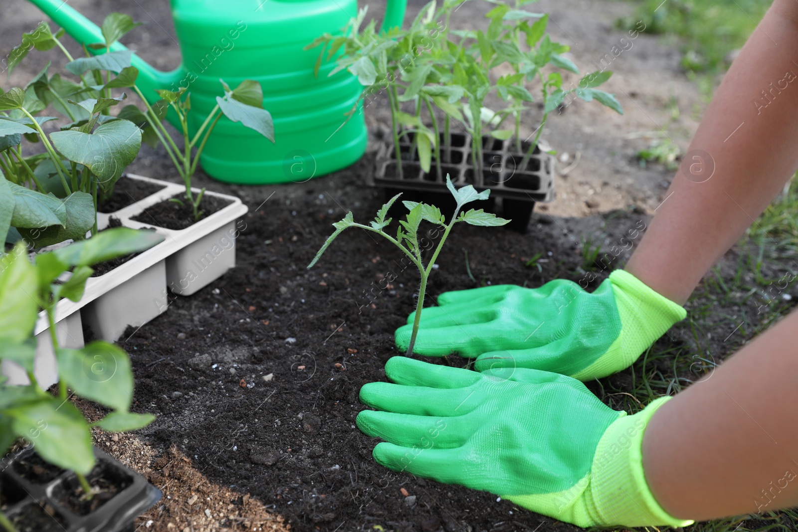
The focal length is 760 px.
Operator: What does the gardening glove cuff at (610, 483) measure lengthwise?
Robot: 10.1cm
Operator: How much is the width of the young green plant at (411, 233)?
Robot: 12.8cm
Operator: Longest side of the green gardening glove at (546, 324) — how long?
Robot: 21.9cm
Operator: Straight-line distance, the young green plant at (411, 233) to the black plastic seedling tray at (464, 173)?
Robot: 22.5cm
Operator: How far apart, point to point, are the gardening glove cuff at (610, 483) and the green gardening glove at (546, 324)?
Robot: 15.0cm
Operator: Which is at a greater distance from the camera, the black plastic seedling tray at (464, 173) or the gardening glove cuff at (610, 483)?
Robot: the black plastic seedling tray
